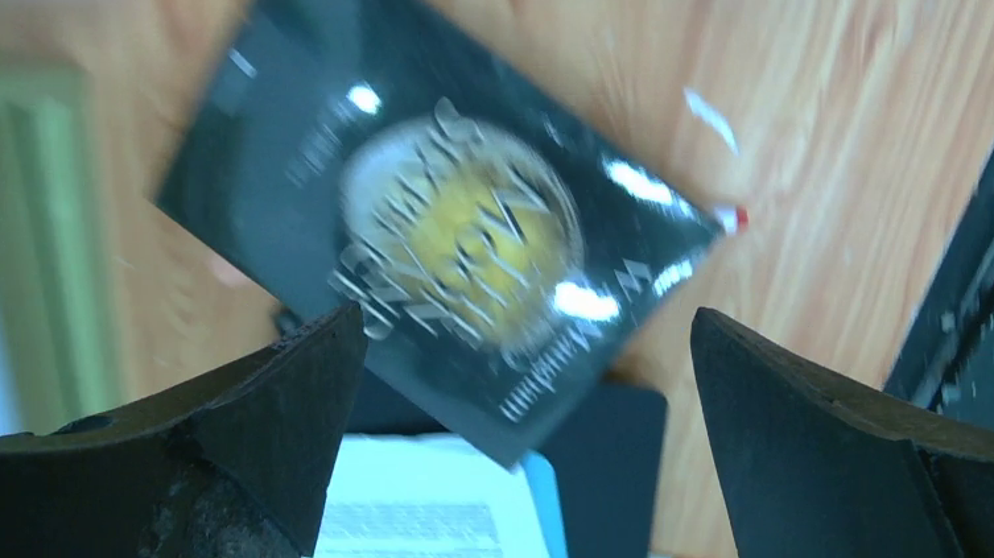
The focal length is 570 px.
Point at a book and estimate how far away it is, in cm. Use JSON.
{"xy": [388, 177], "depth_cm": 24.3}
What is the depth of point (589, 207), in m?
0.232
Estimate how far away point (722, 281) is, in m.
0.268
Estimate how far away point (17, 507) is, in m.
0.050
